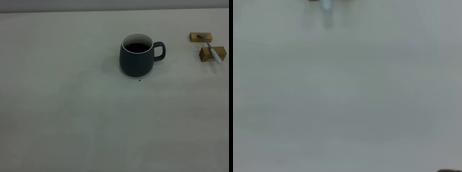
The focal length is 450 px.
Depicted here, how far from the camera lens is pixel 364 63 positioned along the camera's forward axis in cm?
56.1

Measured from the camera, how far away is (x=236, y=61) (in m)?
0.551

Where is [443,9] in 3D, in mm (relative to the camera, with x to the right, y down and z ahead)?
(127, -101, 606)

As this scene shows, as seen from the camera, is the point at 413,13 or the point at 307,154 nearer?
the point at 307,154

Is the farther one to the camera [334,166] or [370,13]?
[370,13]

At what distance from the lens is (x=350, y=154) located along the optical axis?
50.7 centimetres

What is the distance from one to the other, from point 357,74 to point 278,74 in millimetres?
97

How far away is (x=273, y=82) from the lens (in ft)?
1.777

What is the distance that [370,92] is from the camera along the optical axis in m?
0.544

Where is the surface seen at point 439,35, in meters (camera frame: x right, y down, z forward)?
(0.117, -0.064, 0.586)

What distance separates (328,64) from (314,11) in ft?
0.271

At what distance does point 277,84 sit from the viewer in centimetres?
54.0

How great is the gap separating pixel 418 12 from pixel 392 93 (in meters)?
0.126

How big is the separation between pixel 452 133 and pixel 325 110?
0.147 metres

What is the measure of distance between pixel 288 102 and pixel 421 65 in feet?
0.564

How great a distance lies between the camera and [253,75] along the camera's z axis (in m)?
0.544

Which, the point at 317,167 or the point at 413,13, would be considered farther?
the point at 413,13

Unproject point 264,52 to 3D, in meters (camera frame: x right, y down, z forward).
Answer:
(-0.104, -0.041, 0.559)

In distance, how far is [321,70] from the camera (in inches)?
21.78

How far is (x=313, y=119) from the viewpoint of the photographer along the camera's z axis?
20.59 inches

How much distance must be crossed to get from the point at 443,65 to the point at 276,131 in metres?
0.221
